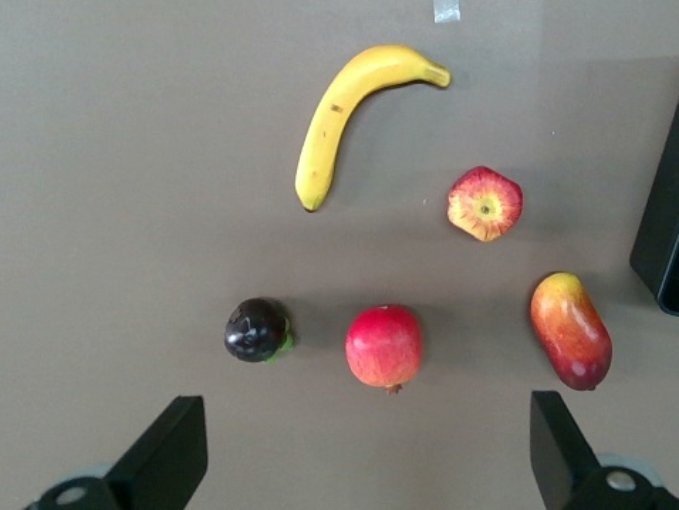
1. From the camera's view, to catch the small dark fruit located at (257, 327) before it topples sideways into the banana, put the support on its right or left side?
right
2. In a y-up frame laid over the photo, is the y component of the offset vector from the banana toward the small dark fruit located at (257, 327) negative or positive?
negative
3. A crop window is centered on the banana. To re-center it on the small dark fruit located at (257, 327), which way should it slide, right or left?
left
